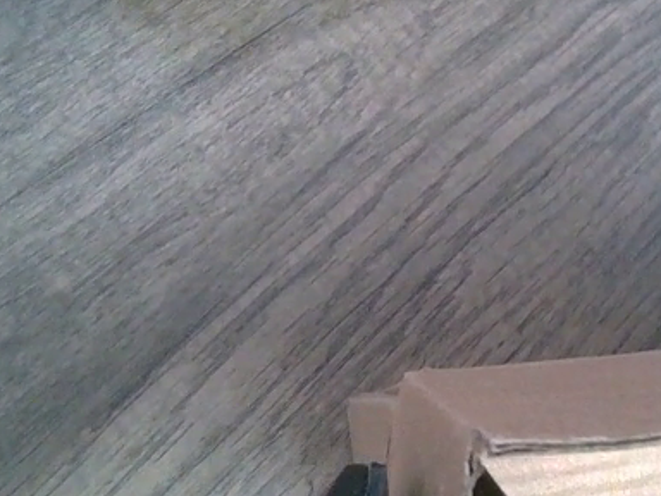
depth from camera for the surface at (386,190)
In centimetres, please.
about 21.8 cm
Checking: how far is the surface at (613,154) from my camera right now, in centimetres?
about 22.5 cm
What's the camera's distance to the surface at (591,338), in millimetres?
about 209 mm
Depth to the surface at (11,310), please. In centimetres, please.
about 20.4 cm
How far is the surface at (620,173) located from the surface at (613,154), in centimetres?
about 0.7 cm
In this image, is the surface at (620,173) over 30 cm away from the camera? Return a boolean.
false
